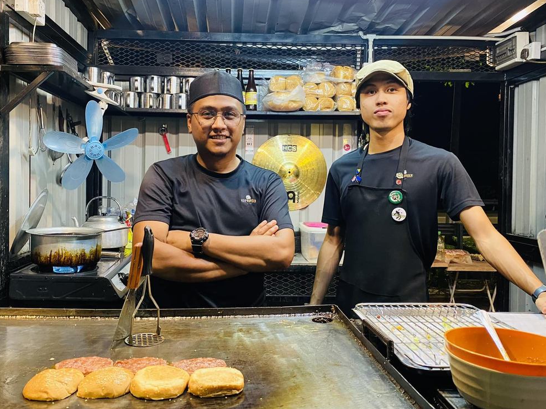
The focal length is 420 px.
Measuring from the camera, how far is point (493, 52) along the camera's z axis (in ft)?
15.0

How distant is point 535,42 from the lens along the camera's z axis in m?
4.04

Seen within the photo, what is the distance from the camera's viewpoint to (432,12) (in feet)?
14.0

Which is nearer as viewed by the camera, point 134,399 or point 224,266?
point 134,399

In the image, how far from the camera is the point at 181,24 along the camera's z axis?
4578 mm

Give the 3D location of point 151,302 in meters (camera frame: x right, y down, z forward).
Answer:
(-0.62, 0.50, 2.14)

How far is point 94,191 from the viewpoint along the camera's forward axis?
449 centimetres

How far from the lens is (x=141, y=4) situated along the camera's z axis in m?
4.04

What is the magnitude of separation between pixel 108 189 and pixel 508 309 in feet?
14.8

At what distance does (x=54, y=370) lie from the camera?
3.91ft

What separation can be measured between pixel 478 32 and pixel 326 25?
1.79 metres

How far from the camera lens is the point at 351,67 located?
4442 mm

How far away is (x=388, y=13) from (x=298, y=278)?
288 centimetres

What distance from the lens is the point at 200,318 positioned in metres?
1.72

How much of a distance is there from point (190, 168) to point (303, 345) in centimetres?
121

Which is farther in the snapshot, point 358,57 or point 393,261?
point 358,57

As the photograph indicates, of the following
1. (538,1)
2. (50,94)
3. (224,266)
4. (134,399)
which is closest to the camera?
(134,399)

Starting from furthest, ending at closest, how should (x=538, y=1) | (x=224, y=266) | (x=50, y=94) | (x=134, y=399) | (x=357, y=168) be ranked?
(x=538, y=1) → (x=50, y=94) → (x=357, y=168) → (x=224, y=266) → (x=134, y=399)

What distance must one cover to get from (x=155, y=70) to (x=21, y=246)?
89.1 inches

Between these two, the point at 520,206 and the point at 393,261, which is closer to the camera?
the point at 393,261

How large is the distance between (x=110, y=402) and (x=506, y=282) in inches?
178

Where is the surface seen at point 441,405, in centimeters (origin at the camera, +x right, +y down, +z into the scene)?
(43, 51, 110)

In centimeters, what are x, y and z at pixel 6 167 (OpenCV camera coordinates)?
(-173, -24, 265)
